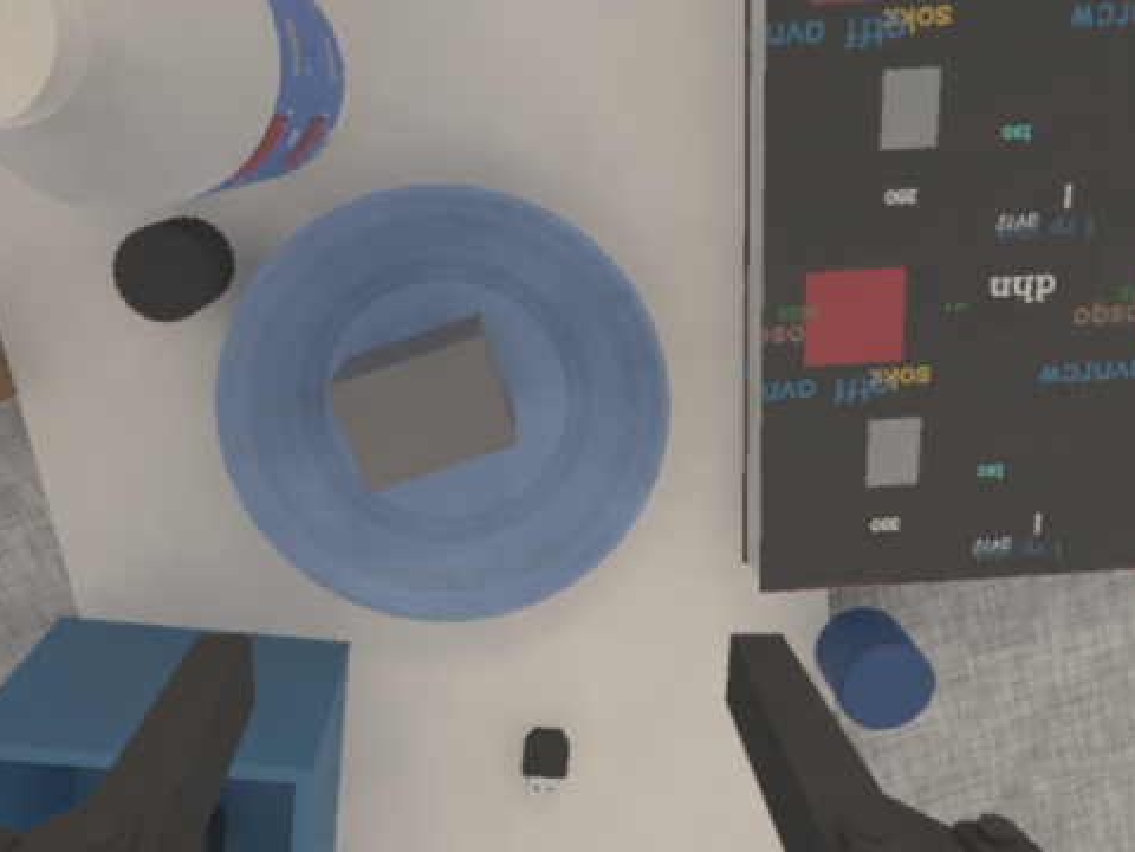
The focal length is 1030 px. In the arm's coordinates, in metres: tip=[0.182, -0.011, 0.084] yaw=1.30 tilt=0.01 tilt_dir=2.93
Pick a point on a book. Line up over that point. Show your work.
Book: pixel (982, 282)
Spot straight below the gripper: (493, 411)
Offset right in the image: about 0.161 m
Offset up in the image: about 0.040 m
Image right, in the arm's axes = (cos(yaw), sin(yaw)) = (cos(1.30), sin(1.30)) = (0.267, 0.964)
Image up, in the arm's axes = (-sin(yaw), cos(yaw)) = (-0.964, 0.267)
Move = offset right * image right + offset up * image up = 0.161 * (0.267, 0.964) + 0.040 * (-0.964, 0.267) = (0.004, 0.166) m
New position = tip + move = (0.182, -0.011) + (0.004, 0.166) = (0.186, 0.155) m
Distance to move = sqrt(0.004^2 + 0.166^2) = 0.166 m
Lined up to begin with (within 0.02 m)? 0.166 >= 0.02, so no
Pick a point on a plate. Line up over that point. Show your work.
Plate: pixel (549, 365)
Spot straight below the gripper: (493, 411)
Offset right in the image: about 0.020 m
Offset up in the image: about 0.006 m
Image right, in the arm's axes = (cos(yaw), sin(yaw)) = (cos(1.30), sin(1.30)) = (0.267, 0.964)
Image up, in the arm's axes = (-sin(yaw), cos(yaw)) = (-0.964, 0.267)
Move = offset right * image right + offset up * image up = 0.020 * (0.267, 0.964) + 0.006 * (-0.964, 0.267) = (0.000, 0.021) m
New position = tip + move = (0.182, -0.011) + (0.000, 0.021) = (0.182, 0.010) m
Distance to move = sqrt(0.000^2 + 0.021^2) = 0.021 m
Lined up to begin with (within 0.02 m)? 0.021 >= 0.02, so no
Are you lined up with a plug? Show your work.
Plug: pixel (545, 763)
Spot straight below the gripper: (493, 411)
Offset right in the image: about 0.021 m
Offset up in the image: about -0.157 m
Image right, in the arm's axes = (cos(yaw), sin(yaw)) = (cos(1.30), sin(1.30)) = (0.267, 0.964)
Image up, in the arm's axes = (-sin(yaw), cos(yaw)) = (-0.964, 0.267)
Move = offset right * image right + offset up * image up = 0.021 * (0.267, 0.964) + (-0.157) * (-0.964, 0.267) = (0.157, -0.022) m
New position = tip + move = (0.182, -0.011) + (0.157, -0.022) = (0.339, -0.033) m
Distance to move = sqrt(0.157^2 + (-0.022)^2) = 0.159 m
Lined up (within 0.02 m)? 0.159 >= 0.02, so no
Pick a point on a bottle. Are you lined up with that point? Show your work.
Bottle: pixel (133, 95)
Spot straight below the gripper: (493, 411)
Offset right in the image: about -0.065 m
Offset up in the image: about 0.093 m
Image right, in the arm's axes = (cos(yaw), sin(yaw)) = (cos(1.30), sin(1.30)) = (0.267, 0.964)
Image up, in the arm's axes = (-sin(yaw), cos(yaw)) = (-0.964, 0.267)
Move = offset right * image right + offset up * image up = -0.065 * (0.267, 0.964) + 0.093 * (-0.964, 0.267) = (-0.107, -0.038) m
New position = tip + move = (0.182, -0.011) + (-0.107, -0.038) = (0.075, -0.049) m
Distance to move = sqrt((-0.107)^2 + (-0.038)^2) = 0.114 m
Lined up (within 0.02 m)? 0.114 >= 0.02, so no
